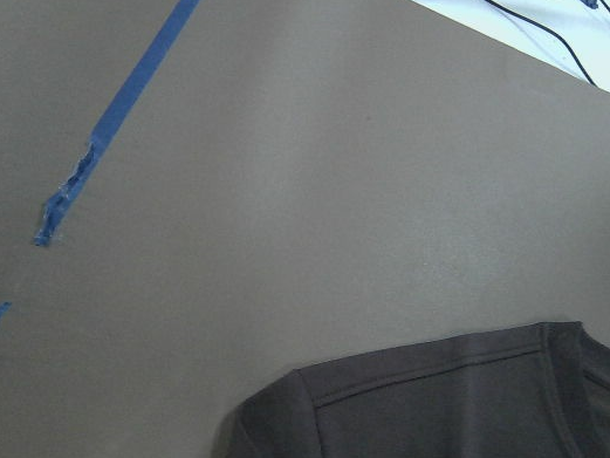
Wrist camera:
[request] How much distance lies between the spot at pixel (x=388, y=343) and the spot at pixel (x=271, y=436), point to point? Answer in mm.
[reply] approx 70 mm
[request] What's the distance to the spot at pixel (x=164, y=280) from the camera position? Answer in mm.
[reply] I'd say 239 mm.
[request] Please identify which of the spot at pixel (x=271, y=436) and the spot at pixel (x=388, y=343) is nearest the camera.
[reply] The spot at pixel (x=271, y=436) is the nearer one.
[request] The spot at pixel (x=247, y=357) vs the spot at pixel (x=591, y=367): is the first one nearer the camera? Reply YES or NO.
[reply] YES
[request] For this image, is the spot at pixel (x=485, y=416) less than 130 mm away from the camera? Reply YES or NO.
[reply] NO
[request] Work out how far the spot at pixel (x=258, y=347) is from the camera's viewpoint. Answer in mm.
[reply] The camera is 237 mm from the spot at pixel (x=258, y=347).
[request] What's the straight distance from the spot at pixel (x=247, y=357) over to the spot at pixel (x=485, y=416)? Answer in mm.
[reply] That's roughly 114 mm.
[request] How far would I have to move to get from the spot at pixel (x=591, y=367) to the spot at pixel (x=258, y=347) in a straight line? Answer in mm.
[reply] That's roughly 176 mm.
